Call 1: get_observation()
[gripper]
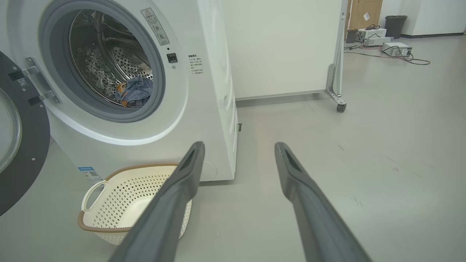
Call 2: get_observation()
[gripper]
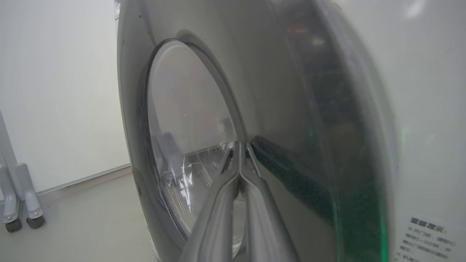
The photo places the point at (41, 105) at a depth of 76.6cm.
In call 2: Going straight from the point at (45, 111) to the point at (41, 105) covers 2.8cm.
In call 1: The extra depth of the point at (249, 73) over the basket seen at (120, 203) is 41.6cm.
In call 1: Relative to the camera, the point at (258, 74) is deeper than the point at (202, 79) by 57.5cm.
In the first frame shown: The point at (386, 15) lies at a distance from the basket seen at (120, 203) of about 357.3cm.
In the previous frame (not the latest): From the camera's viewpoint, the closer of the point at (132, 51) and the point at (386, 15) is the point at (132, 51).
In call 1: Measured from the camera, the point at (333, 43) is 91.8cm away.
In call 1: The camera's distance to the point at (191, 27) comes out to 37.1cm.
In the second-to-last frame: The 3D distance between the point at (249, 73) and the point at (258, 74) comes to 5.0cm.
